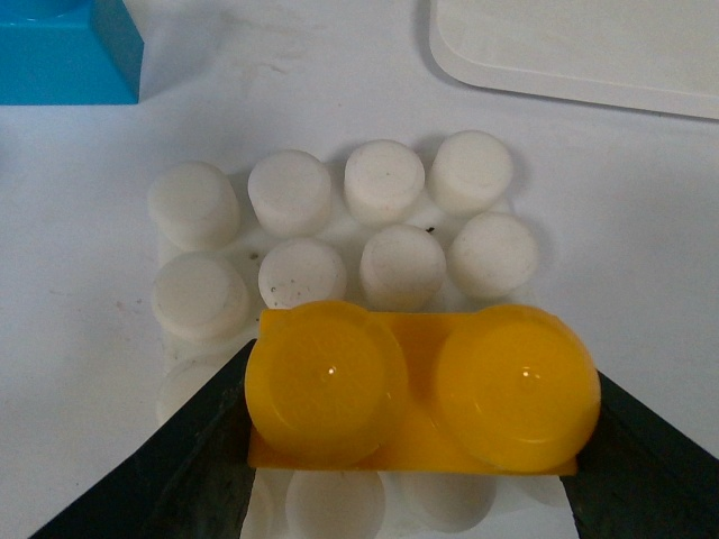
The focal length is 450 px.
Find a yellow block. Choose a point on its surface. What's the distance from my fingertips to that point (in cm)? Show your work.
Where the fingertips would meet: at (403, 357), depth ≈ 10.2 cm
Yellow block: at (490, 390), depth ≈ 6.9 cm
Ahead = object depth − fingertip depth = 6.9 − 10.2 = -3.3 cm
Right of the fingertips ≈ 1.0 cm
Down from the fingertips ≈ -0.1 cm
Total distance = √(ahead² + right² + down²) = √((-3.3)² + 1.0² + (-0.1)²) = 3.4 cm
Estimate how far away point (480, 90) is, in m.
0.191
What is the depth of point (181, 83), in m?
0.179
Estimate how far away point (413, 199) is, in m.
0.145
